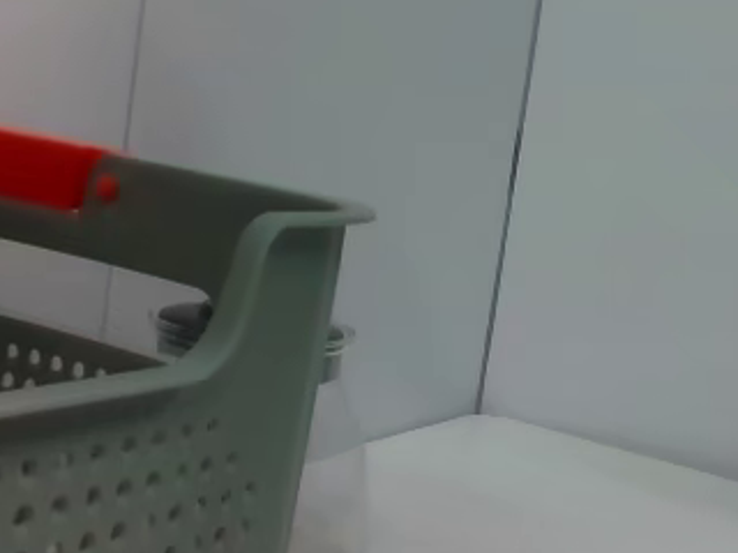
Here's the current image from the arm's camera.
In three-dimensional space, how far apart are point [413, 67] and point [508, 349]?
Answer:
24.5 centimetres
Going by depth from the camera, is point [469, 538] the nearer one relative to point [413, 67]?
Answer:
yep
Point [137, 220] and point [706, 206]: which one is nearer to the camera?
Answer:
point [137, 220]
which of point [28, 302] and point [377, 473] does the camera see from farther away
Answer:
point [377, 473]
